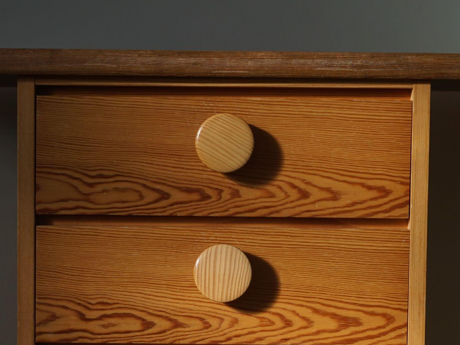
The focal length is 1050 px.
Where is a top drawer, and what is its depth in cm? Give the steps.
Position in the image: (179, 182)
Opposite edges: (36, 151), (410, 154)
Span in the image = sqrt((410 - 36)^2 + (154 - 151)^2) = 374 px
Real span ≈ 39.0 cm
Distance = focal length * real span / span in the image = 1050 * 39.0 / 374 = 109.5 cm
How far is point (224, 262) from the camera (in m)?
1.084
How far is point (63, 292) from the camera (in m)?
1.103
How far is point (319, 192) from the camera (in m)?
1.098
